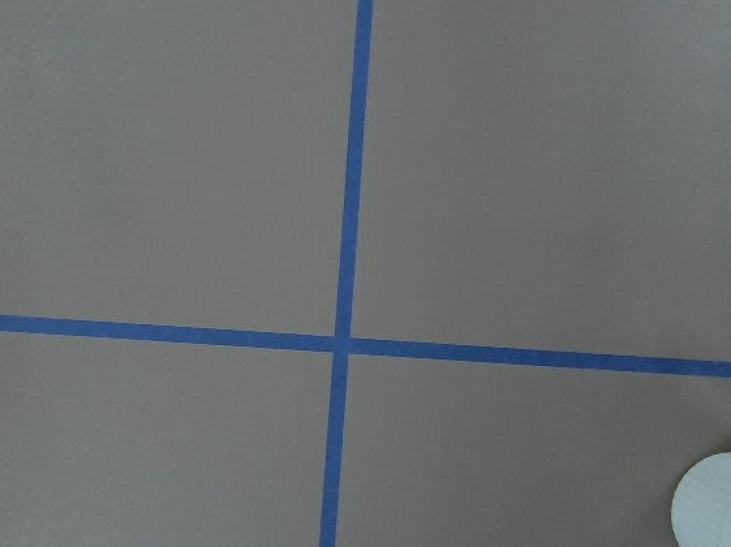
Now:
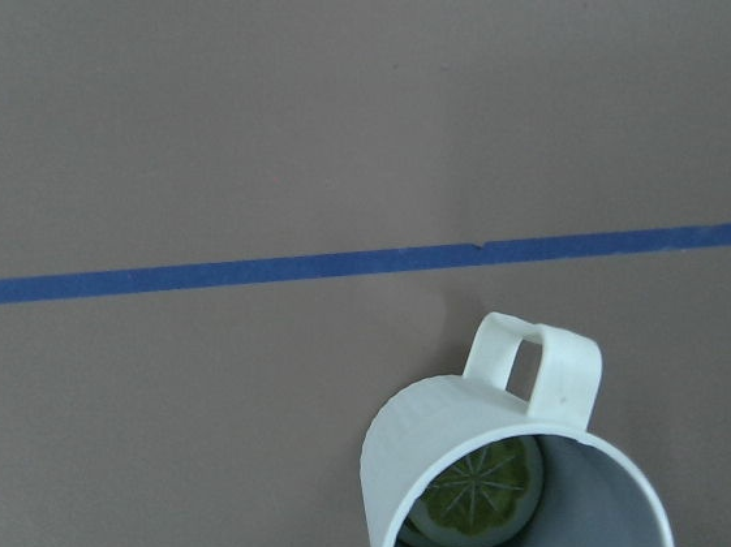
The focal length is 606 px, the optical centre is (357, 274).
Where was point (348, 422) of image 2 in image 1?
[665, 473]
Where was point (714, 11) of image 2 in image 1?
out of view
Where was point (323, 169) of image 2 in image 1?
[669, 302]
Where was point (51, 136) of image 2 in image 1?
[499, 258]
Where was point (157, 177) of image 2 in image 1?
[561, 293]
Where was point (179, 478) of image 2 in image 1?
[549, 493]
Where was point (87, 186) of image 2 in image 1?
[517, 293]
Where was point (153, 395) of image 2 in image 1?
[540, 434]
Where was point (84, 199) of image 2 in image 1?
[514, 301]
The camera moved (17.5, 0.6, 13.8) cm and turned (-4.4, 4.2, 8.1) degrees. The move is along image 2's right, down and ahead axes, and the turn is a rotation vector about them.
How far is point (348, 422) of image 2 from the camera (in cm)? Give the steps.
In image 1: (665, 473)
Lens distortion: small
Corrected for the turn = (665, 473) rotated by (4.4, -4.2, -8.1) degrees = (626, 377)
Parallax in x = 626 - 348 = 278 px
Pixels from centre = 626 - 357 = 269 px
Depth = (focal length * move right - pixels from centre * move ahead) / parallax = (606 * 17.5 - 269 * 13.8) / 278 = (10605 - 3712.2) / 278 = 6892.8 / 278 = 24.8 cm
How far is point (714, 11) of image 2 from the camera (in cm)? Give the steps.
In image 1: out of view, so can't triangulate
Depth by eye ≈ 25.4 cm
